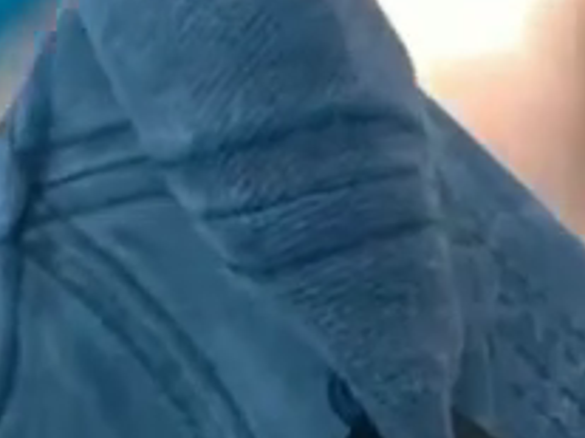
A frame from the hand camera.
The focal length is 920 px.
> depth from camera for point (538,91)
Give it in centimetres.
about 21.8 cm
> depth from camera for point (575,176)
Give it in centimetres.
about 21.9 cm
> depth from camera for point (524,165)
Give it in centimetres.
about 22.0 cm
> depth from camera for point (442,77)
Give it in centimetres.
about 22.0 cm
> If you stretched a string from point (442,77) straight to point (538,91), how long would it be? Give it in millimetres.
about 23 mm
